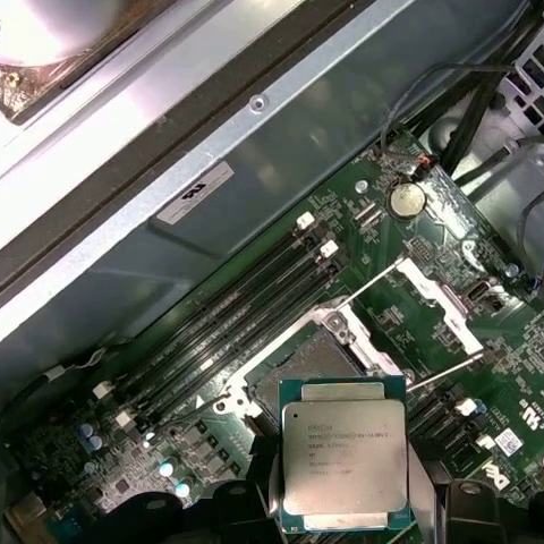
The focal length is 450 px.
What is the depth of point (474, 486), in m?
0.107
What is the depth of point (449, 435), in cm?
25.3
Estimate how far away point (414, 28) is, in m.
0.157
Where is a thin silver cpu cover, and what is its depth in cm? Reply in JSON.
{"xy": [345, 447], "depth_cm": 14.9}
